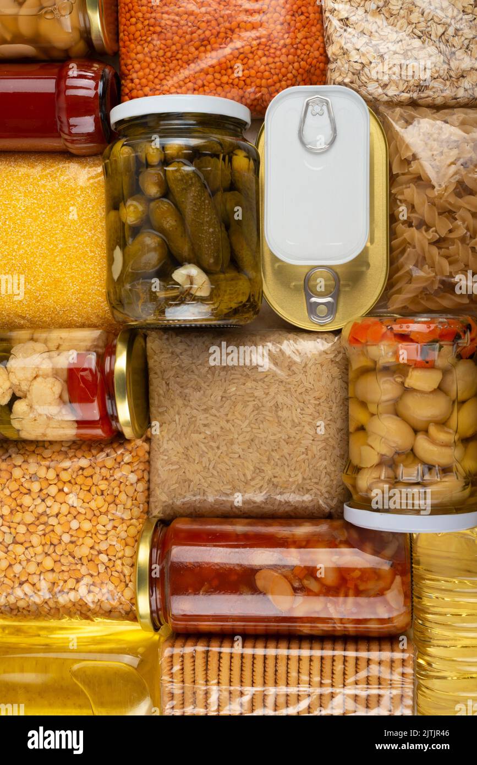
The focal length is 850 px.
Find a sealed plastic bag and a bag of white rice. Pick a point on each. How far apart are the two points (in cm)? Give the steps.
Sealed plastic bag: at (286, 677), depth ≈ 51.0 cm
Bag of white rice: at (247, 424), depth ≈ 52.7 cm
Difference in the image plane ≈ 15.3 cm
Depth difference = 52.7 - 51.0 = 1.7 cm
Total distance = √(difference in the image plane² + depth difference²) = √(15.3² + 1.7²) = 15.4 cm
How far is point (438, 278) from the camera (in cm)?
52.0
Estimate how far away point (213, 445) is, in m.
0.529
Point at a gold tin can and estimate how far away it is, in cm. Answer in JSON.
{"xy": [345, 276], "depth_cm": 53.6}
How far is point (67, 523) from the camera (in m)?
0.530
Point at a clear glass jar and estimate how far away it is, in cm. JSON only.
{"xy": [274, 578], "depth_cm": 50.7}
